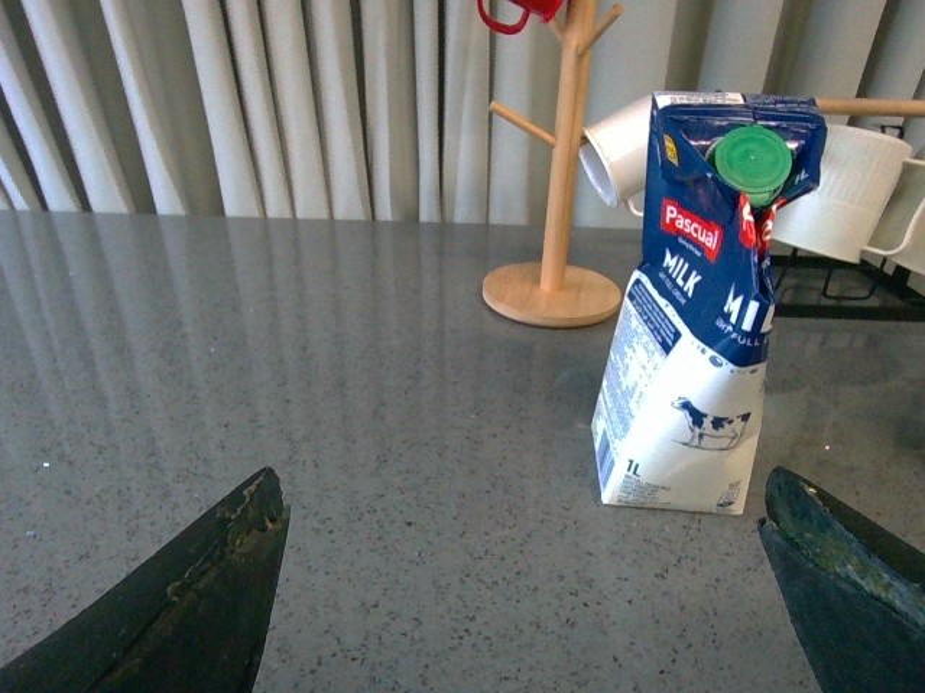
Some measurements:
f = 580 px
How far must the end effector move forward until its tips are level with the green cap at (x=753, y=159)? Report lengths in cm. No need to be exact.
16cm
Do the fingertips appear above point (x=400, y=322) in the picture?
no
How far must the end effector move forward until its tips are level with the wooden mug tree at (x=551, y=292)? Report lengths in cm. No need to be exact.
40cm
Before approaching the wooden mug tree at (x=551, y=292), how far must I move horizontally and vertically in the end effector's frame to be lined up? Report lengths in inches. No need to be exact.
right by 3in / down by 6in
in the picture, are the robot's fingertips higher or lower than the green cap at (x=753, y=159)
lower
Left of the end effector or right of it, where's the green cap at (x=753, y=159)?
right
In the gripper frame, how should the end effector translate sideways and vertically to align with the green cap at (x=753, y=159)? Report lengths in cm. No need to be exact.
right by 11cm / up by 2cm
